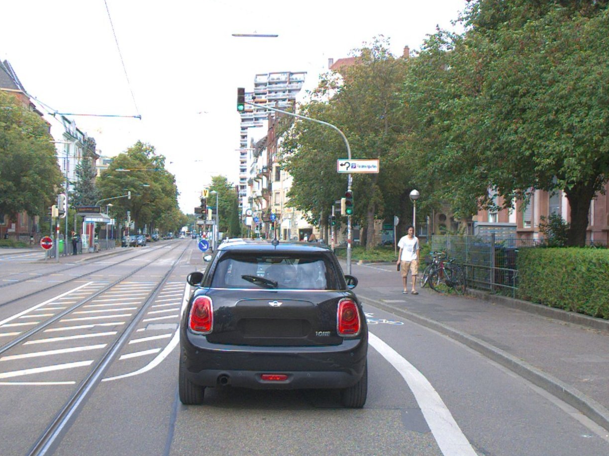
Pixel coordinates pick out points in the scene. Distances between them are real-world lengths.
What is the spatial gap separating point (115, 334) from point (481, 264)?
10.5 metres

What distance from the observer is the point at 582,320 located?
13.5 metres

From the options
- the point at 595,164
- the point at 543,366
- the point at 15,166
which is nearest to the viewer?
the point at 543,366

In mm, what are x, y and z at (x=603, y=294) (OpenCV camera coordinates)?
(4727, 1000, 12830)

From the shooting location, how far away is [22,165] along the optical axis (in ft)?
244

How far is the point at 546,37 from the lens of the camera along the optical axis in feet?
46.1

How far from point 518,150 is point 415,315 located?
3.55m

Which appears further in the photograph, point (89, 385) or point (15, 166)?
point (15, 166)

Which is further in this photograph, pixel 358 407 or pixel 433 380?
pixel 433 380

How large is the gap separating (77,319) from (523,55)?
936 cm

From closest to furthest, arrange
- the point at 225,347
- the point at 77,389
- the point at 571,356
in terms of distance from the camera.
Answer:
1. the point at 225,347
2. the point at 77,389
3. the point at 571,356

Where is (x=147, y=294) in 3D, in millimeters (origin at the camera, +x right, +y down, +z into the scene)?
(-4265, 1711, 21673)

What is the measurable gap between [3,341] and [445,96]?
937cm

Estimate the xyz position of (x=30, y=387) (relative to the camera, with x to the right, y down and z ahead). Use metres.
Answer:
(-2.82, 1.56, 8.19)

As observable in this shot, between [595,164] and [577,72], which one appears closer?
[577,72]

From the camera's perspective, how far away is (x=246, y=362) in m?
6.66

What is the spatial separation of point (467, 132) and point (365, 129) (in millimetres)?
34935

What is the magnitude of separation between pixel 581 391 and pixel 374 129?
148 feet

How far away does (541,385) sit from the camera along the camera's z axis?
348 inches

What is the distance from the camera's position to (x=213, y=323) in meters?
6.62

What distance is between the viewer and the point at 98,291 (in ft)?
73.6

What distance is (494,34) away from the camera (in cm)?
1416

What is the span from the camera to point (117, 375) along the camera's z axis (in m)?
8.96
